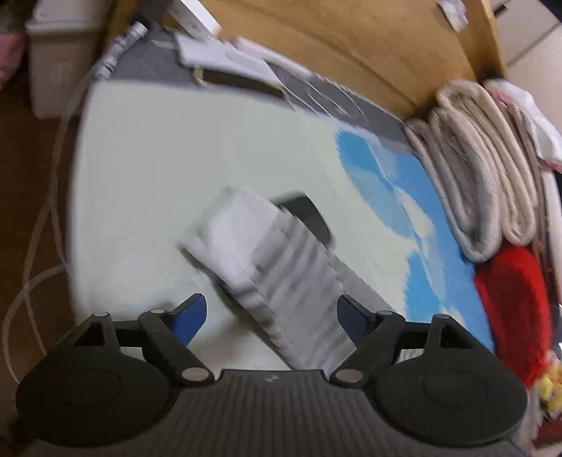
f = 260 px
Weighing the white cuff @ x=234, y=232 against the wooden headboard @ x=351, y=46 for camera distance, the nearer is the white cuff.
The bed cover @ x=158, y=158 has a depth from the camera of 250 millimetres.
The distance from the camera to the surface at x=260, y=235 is 258 millimetres.
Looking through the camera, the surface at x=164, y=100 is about 288 millimetres away.
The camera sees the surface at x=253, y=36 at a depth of 460 millimetres.
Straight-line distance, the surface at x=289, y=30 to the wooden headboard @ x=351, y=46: 188 millimetres.
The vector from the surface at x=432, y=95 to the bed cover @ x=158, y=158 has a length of 1028 millimetres.
